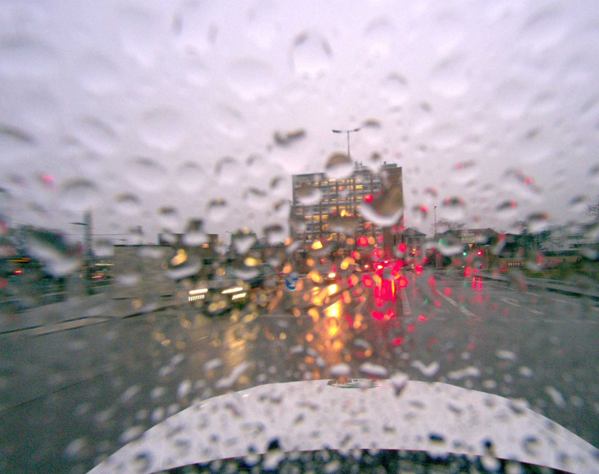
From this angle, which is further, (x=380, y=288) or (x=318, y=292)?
(x=380, y=288)

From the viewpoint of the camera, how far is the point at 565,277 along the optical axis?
1786 centimetres

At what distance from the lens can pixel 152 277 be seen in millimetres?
18253

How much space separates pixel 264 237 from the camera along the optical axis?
1072cm

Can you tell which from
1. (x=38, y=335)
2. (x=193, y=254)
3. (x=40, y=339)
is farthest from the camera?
(x=193, y=254)

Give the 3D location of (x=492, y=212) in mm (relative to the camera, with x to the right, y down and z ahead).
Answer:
(24981, -3288, 36572)

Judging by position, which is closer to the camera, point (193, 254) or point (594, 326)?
point (594, 326)

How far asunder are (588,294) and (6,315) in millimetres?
22884

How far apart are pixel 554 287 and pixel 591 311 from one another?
774 cm

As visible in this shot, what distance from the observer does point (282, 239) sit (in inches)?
422

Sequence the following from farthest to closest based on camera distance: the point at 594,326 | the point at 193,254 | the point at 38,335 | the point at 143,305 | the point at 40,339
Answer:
the point at 193,254, the point at 143,305, the point at 38,335, the point at 40,339, the point at 594,326

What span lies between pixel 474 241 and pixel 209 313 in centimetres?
3752

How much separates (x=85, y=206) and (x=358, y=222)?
36570 mm

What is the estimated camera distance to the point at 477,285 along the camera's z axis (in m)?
37.0

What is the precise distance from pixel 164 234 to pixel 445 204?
4411cm

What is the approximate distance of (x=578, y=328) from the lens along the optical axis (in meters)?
5.88

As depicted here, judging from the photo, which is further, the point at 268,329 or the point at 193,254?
the point at 193,254

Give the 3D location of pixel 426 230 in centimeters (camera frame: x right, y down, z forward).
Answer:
(1775, -92, 4041)

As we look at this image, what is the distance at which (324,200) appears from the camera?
416 inches

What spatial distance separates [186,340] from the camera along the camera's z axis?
6698 mm

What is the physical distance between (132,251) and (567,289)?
22.6 meters

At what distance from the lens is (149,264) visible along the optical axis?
18276mm

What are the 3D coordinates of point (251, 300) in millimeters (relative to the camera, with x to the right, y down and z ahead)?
(-1517, 2104, 10399)
